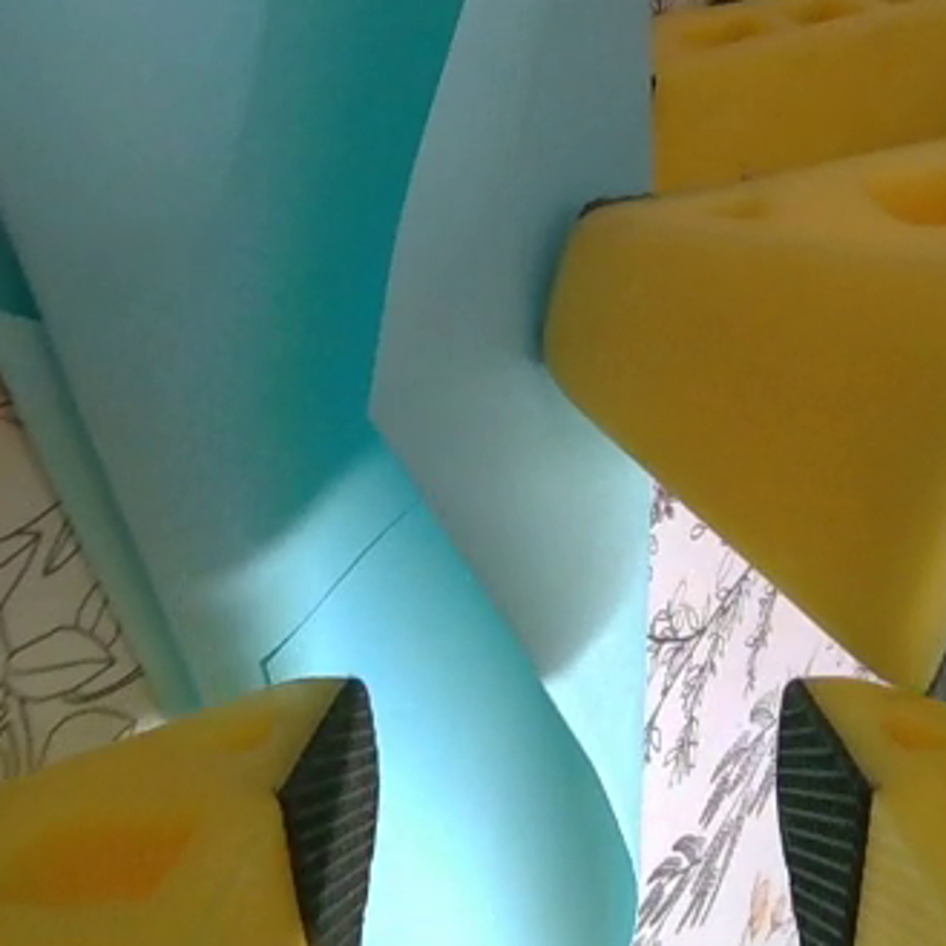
Question: After a 4 cm push forward along its pointing axis, is the end effector still shy of the paper near (260, 58)? Answer yes or no.
Answer: No.

Question: Do you need to move left to be aligned with the paper near (260, 58)? Answer yes or no.
Answer: Yes.

